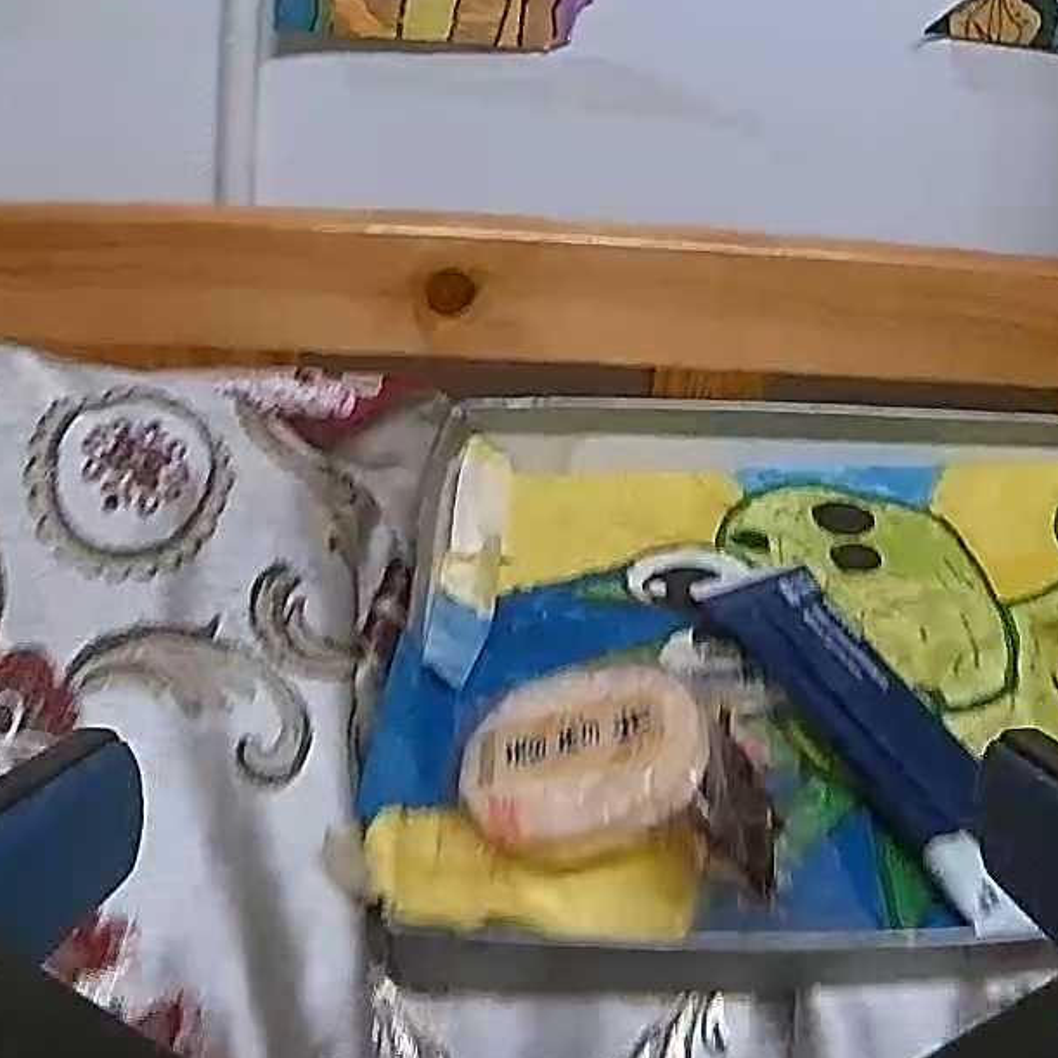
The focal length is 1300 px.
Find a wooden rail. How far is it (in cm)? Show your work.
Position in the image: (373, 277)
Endpoints: (453, 367), (462, 215)
Apparent size = √((462 - 453)² + (367 - 215)²) = 152 px
Actual size ≈ 6.0 cm
Distance = focal length · actual size / apparent size = 1300 · 6.0 / 152 = 51.3 cm
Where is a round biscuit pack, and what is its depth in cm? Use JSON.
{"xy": [584, 766], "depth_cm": 36.1}
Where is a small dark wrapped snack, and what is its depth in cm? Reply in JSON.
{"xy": [740, 797], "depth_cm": 36.4}
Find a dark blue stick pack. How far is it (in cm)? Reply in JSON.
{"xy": [849, 728], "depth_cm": 40.0}
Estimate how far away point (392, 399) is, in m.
0.495
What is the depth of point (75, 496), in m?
0.364
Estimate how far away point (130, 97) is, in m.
0.526
